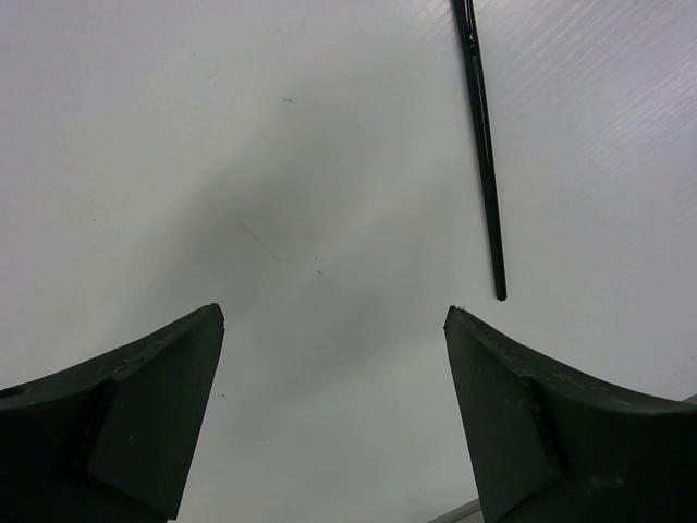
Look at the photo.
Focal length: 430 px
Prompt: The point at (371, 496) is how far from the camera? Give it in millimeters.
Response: 325 millimeters

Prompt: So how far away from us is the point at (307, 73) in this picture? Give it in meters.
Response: 0.198 meters

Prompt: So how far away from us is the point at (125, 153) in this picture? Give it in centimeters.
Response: 22.4 centimeters

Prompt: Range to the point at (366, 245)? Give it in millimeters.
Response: 234 millimeters

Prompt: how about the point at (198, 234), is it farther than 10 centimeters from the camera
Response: yes

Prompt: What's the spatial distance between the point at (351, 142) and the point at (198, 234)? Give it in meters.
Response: 0.102 meters

